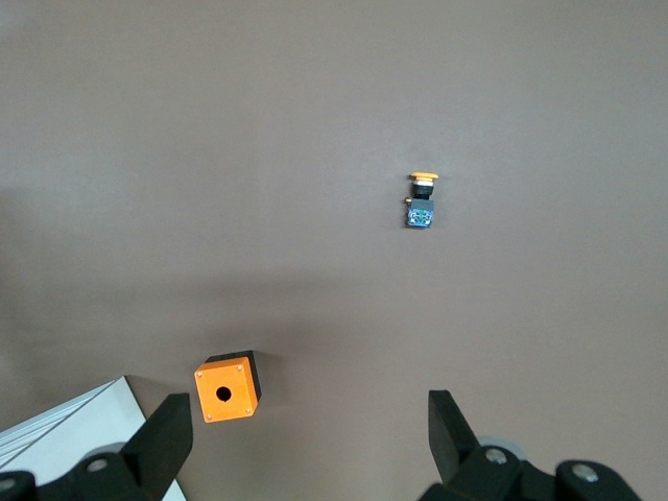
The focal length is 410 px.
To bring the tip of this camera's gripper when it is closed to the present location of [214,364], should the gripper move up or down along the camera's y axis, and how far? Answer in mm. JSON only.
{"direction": "down", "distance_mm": 104}

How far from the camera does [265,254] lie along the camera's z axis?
2.015 ft

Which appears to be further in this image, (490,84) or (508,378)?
(508,378)

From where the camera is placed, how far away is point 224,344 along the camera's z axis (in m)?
0.630

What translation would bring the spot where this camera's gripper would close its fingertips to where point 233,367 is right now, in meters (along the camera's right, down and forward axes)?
(-0.135, 0.104, 0.406)

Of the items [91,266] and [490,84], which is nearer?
[490,84]

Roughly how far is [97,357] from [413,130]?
1.981 feet

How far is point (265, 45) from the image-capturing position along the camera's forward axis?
582 millimetres

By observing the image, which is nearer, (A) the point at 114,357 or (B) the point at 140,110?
(B) the point at 140,110

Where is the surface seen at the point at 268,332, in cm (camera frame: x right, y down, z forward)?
(-10.5, 12.5, 62.7)

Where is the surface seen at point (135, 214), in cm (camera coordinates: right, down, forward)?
(-30.7, -5.8, 61.3)

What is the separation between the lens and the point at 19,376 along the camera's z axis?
64.4cm

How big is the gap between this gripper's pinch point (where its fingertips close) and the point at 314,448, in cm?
54.4

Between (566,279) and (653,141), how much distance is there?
23.3cm

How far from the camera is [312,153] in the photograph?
1.958ft

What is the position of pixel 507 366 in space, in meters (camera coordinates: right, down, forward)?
(0.265, 0.178, 0.622)

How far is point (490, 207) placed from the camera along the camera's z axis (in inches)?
23.52

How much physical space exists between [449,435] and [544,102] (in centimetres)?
59.7

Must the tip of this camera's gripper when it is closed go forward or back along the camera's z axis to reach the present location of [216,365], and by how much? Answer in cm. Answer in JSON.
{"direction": "forward", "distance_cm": 41.7}

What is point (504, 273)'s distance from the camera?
1.993 ft

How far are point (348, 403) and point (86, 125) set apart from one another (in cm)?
58.3

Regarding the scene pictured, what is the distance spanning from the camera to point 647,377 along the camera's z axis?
0.618 metres

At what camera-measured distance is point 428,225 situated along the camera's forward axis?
57.5 cm

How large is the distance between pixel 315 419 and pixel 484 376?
0.273 metres

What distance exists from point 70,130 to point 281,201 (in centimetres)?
33.6
